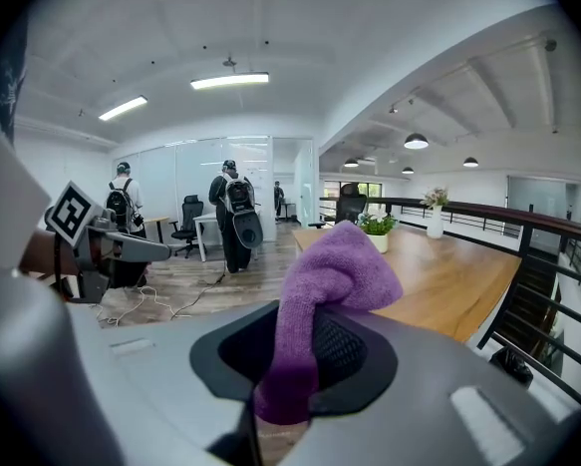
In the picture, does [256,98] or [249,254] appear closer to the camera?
[249,254]

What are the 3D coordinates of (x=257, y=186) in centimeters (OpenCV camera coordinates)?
(-72.5, -102.2, 316.8)

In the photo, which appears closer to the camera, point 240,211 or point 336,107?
point 240,211

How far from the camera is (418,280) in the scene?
359 millimetres

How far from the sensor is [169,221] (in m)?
2.90

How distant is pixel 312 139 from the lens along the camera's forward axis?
10.066 ft

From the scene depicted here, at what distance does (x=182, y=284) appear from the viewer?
1.70 metres

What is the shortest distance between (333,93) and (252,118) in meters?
1.76

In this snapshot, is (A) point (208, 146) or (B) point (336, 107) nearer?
(B) point (336, 107)

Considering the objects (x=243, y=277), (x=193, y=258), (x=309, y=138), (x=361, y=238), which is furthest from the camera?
(x=309, y=138)

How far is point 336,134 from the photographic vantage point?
2370 millimetres

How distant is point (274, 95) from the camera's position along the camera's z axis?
257.3 centimetres

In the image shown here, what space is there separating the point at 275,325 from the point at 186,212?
3489 millimetres

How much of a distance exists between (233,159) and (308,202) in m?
2.05

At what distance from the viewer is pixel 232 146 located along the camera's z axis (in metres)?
2.91

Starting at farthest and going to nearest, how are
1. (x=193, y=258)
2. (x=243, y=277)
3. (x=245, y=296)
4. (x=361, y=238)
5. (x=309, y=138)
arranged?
(x=309, y=138)
(x=193, y=258)
(x=243, y=277)
(x=245, y=296)
(x=361, y=238)

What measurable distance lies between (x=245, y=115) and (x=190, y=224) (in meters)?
2.60

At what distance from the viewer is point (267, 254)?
2.68 metres

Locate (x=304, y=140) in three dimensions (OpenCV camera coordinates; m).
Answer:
(0.322, -2.229, 3.244)

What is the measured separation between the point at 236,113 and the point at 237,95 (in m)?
0.42

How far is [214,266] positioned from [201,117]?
3213mm

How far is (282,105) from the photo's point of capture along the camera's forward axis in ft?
8.97

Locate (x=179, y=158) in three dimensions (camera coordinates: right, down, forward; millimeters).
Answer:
(-2530, -1670, 2773)
